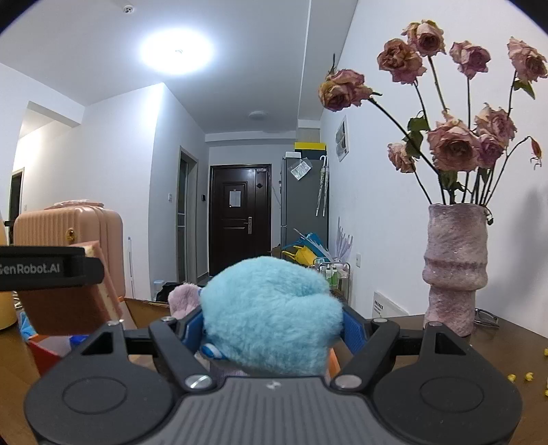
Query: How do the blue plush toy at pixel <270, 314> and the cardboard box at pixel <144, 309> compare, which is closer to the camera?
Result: the blue plush toy
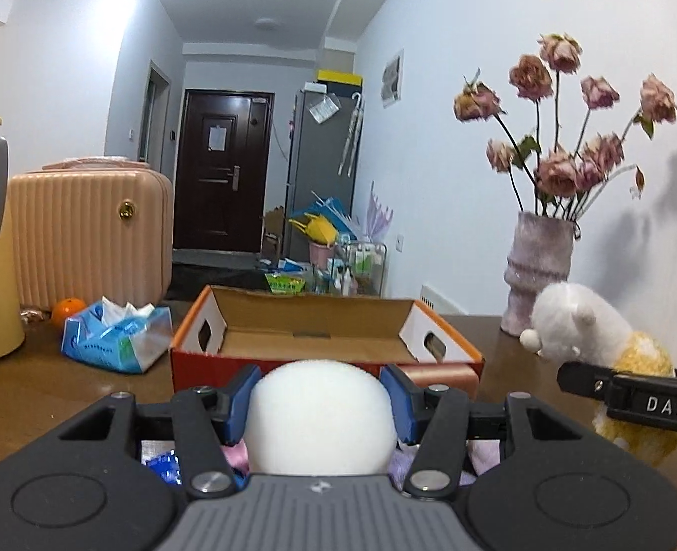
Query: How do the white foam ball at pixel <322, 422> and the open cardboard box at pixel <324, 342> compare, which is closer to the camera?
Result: the white foam ball
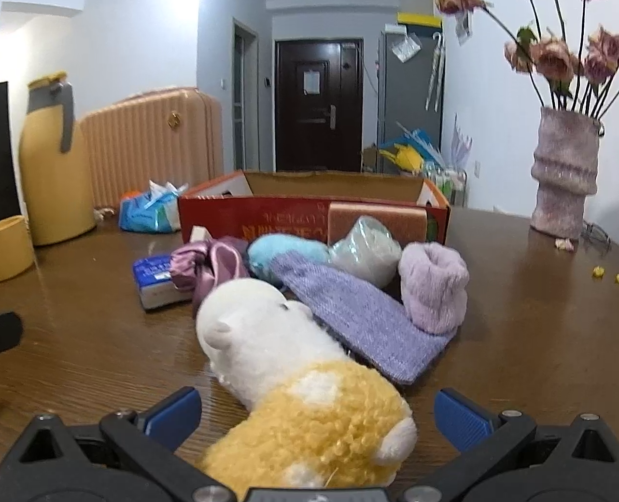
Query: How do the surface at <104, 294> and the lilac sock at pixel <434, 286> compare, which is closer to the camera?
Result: the lilac sock at pixel <434, 286>
